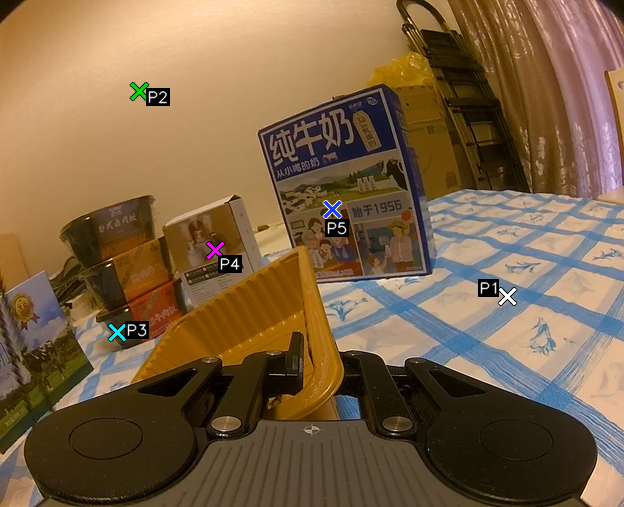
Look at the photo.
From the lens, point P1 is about 28 centimetres away.
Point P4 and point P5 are 21 centimetres apart.
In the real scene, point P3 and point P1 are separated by 61 centimetres, point to point.
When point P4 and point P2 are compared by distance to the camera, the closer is point P4.
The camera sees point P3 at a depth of 44 centimetres.
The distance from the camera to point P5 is 45 centimetres.
